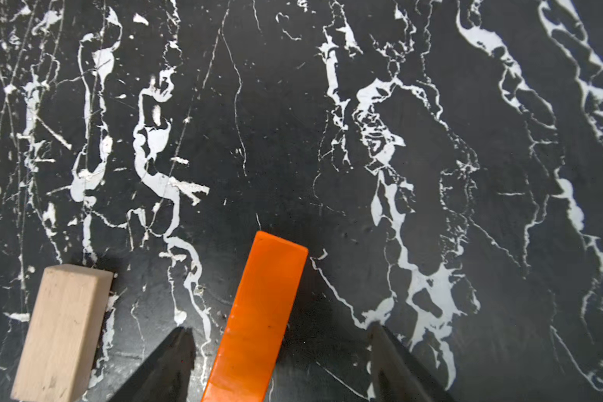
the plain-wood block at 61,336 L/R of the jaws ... Left.
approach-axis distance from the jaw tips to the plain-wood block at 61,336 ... 2.4 centimeters.
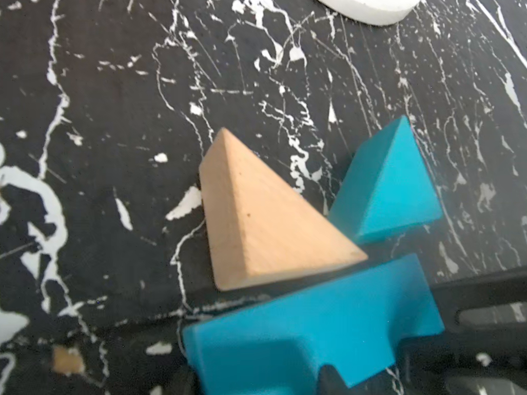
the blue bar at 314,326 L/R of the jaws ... Right.
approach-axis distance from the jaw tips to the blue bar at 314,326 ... 0.6 centimeters.
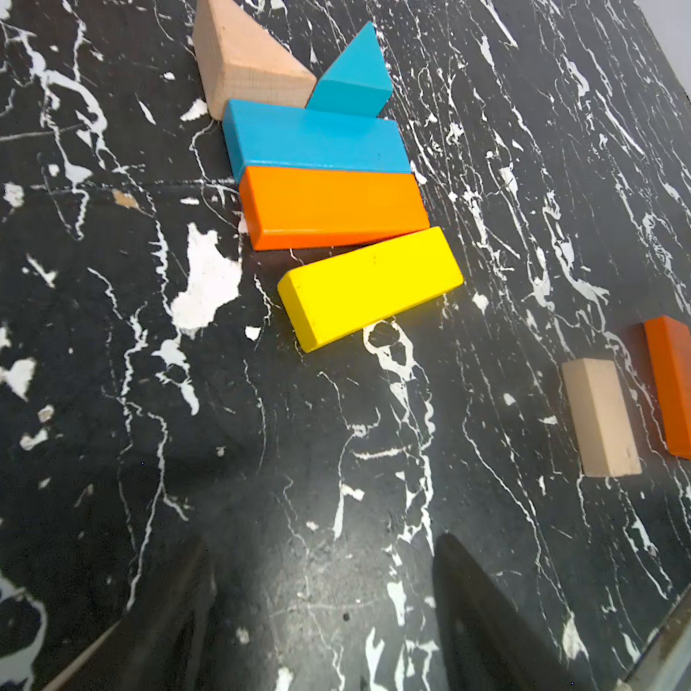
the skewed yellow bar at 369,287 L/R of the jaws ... Right.
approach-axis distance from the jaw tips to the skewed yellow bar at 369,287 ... 9.4 centimeters.
